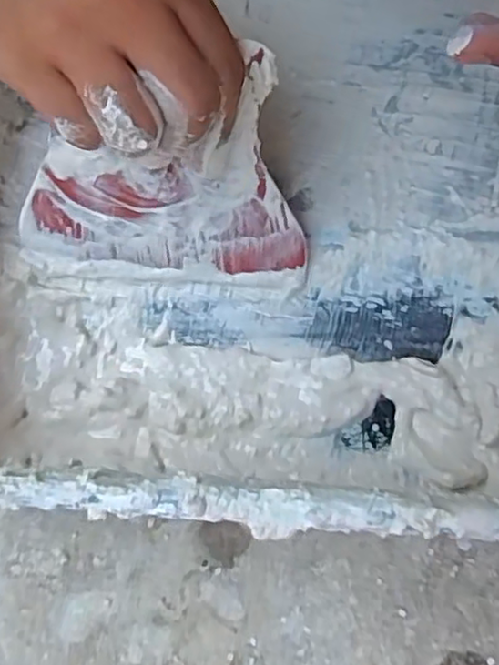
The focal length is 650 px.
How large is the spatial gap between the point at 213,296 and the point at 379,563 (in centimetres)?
12.3

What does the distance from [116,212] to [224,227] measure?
0.046 metres

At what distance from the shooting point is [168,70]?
19.3 centimetres

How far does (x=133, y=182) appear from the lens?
259 millimetres

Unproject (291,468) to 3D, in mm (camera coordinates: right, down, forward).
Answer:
(18, 49, 273)

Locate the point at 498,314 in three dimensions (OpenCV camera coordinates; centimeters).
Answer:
(10.3, -1.0, 26.9)

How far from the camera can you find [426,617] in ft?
0.853

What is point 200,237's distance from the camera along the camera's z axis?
0.892 feet

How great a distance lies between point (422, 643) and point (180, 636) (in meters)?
0.088

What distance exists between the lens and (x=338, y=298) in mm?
280

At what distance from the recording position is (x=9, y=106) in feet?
0.992

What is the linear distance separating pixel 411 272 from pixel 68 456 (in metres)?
0.157

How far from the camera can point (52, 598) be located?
0.278 meters

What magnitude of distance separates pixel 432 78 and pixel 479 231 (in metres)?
0.081

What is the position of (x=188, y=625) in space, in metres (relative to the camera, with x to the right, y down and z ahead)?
(-0.022, 0.104, 0.270)

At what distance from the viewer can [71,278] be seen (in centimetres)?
29.1

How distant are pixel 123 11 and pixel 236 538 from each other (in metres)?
0.198

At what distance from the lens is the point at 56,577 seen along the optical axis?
0.280 m
